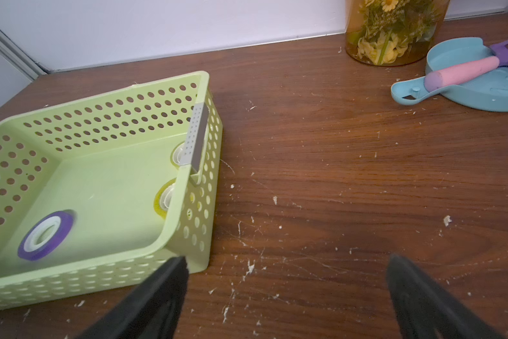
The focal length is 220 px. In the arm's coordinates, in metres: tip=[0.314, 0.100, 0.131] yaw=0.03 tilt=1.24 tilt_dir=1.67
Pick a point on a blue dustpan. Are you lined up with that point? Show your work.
Blue dustpan: at (501, 86)
Where the gripper would land if lowered straight down: (313, 317)
Error right in the picture ≈ 0.271 m
Error up in the picture ≈ 0.223 m
Picture right, in the arm's axes = (cos(yaw), sin(yaw)) = (cos(0.03), sin(0.03)) = (1.000, 0.030)
Picture up, in the arm's axes = (-sin(yaw), cos(yaw)) = (-0.030, 1.000)
Move = error right · picture right + error up · picture up = 0.271 · (1.000, 0.030) + 0.223 · (-0.030, 1.000) = (0.264, 0.231) m
Goal = tip + move = (0.314, 0.100) + (0.264, 0.231) = (0.578, 0.331) m
Distance to move = √(0.264² + 0.231²) = 0.351 m
Lined up (within 0.02 m)? 0.351 ≥ 0.02, so no
